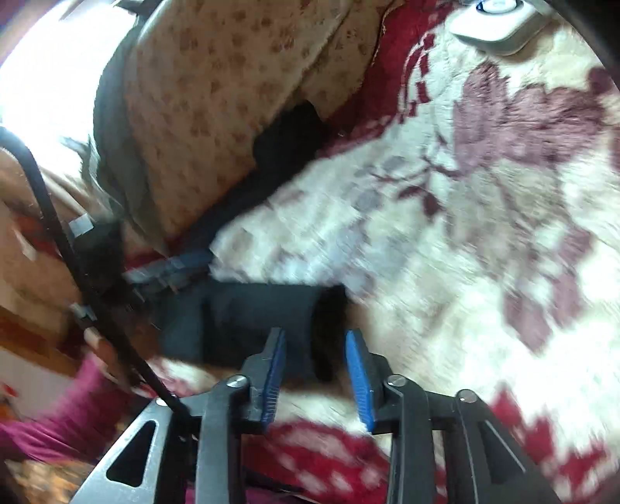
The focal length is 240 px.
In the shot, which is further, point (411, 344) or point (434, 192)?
point (434, 192)

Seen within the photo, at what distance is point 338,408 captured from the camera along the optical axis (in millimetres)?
159

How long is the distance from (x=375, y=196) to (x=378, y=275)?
81mm

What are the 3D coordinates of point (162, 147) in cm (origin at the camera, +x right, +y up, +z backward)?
(-39.4, 33.3, -48.5)

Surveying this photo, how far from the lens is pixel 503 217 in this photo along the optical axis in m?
0.12

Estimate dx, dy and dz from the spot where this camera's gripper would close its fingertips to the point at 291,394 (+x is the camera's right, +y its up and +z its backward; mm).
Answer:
(-17, -70, -60)

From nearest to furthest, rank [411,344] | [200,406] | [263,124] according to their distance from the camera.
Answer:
1. [200,406]
2. [411,344]
3. [263,124]

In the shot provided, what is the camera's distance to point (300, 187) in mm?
299

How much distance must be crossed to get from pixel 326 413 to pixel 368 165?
0.794ft

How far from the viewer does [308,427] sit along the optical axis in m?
0.16

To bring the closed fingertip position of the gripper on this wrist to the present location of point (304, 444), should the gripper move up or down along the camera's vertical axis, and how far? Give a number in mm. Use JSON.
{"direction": "down", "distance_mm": 102}

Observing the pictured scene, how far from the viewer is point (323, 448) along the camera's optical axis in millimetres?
147

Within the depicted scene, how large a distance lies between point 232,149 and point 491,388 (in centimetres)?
54.9

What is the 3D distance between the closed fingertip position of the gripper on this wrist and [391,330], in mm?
56

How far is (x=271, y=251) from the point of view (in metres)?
0.26

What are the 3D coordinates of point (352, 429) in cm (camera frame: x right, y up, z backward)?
(3.1, -11.3, -14.4)

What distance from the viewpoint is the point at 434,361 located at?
0.12 meters

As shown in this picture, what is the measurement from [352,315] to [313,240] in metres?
0.09

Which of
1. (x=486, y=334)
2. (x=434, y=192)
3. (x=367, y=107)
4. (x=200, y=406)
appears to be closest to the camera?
(x=200, y=406)

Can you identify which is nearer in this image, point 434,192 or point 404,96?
point 434,192

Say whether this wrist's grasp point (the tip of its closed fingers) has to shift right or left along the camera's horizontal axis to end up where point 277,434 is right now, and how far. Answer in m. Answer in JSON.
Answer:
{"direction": "left", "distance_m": 0.030}

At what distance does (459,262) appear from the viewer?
5.39 inches

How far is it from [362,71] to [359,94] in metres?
0.04

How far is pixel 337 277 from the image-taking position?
0.628ft

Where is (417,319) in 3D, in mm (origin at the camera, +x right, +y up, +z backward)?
(70, -30, -142)

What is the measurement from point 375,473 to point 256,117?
527 mm

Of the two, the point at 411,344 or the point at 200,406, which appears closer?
the point at 200,406
